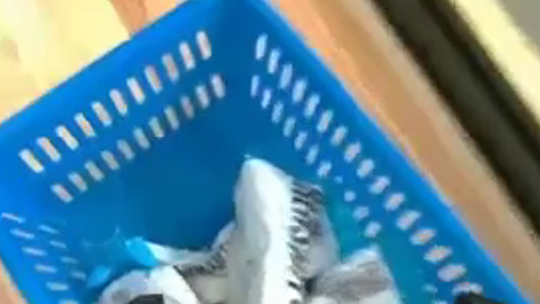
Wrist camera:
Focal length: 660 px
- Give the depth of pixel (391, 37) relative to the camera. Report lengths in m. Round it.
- about 0.27 m
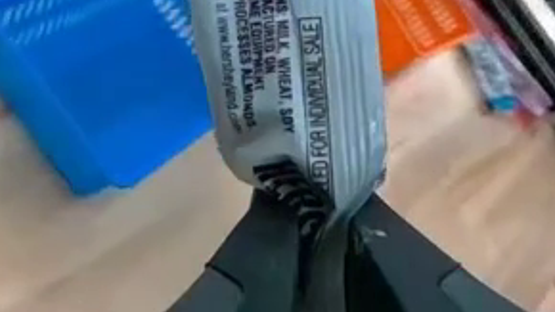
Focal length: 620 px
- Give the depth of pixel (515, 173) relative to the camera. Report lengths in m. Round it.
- about 0.60 m
